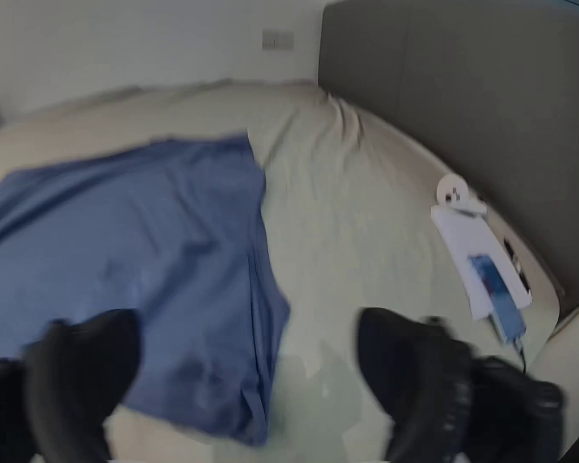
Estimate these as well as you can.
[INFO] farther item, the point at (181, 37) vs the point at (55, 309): point at (181, 37)
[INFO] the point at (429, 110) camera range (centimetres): 55.1
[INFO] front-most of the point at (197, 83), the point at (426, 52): point at (426, 52)
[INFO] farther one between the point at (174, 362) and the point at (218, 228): point at (218, 228)
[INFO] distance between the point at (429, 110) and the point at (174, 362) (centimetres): 76.6
